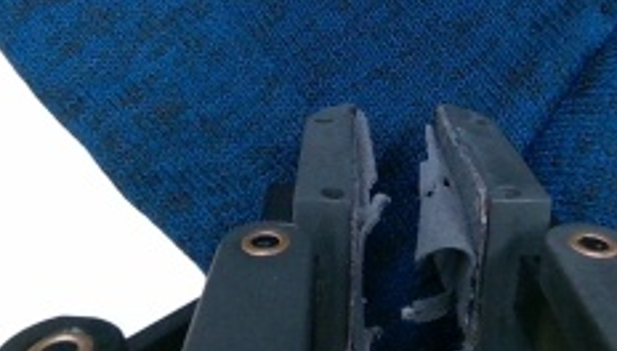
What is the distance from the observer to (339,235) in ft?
0.260

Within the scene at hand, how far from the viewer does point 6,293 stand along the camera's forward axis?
134mm

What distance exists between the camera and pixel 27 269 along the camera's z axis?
0.441ft

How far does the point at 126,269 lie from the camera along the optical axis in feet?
0.433
